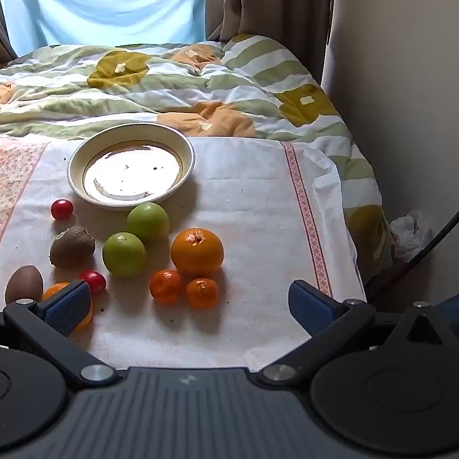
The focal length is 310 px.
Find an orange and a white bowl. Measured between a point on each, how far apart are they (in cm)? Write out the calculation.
Orange: at (197, 251), depth ≈ 34.7 cm
White bowl: at (130, 164), depth ≈ 50.7 cm
Gap across the image ≈ 16.0 cm
Depth gap = 50.7 - 34.7 = 16.0 cm
Straight-line distance = sqrt(gap across the image^2 + depth gap^2) = sqrt(16.0^2 + 16.0^2) = 22.6 cm
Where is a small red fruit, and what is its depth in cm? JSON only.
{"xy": [95, 279], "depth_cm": 34.9}
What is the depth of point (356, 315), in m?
0.075
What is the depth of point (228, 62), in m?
1.209
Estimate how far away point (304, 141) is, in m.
0.814
